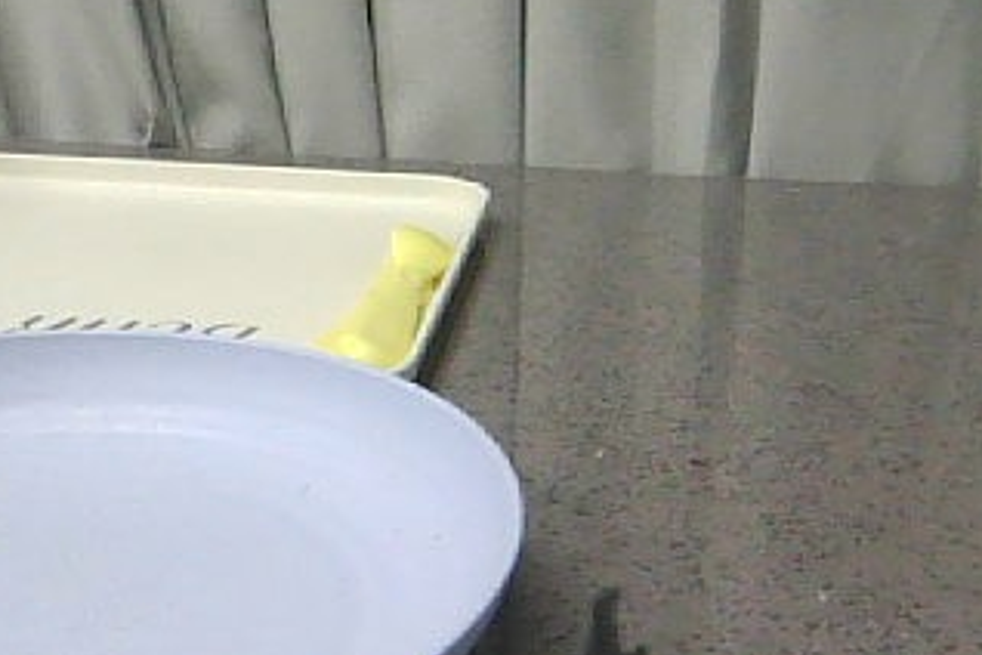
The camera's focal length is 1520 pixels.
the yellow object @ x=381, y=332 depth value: 479 mm
